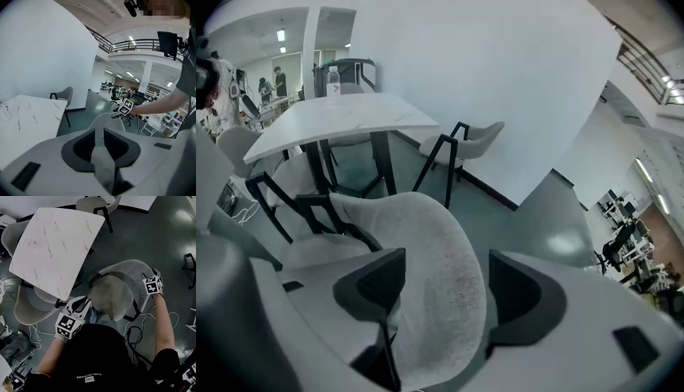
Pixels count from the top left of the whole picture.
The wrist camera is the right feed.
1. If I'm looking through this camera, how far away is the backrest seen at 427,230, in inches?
approximately 7.0 in
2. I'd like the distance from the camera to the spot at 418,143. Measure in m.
approximately 1.677 m
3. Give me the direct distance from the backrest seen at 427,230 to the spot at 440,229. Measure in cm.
approximately 2.1 cm
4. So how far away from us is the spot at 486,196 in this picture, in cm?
approximately 140.6 cm
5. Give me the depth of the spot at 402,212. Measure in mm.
approximately 217 mm
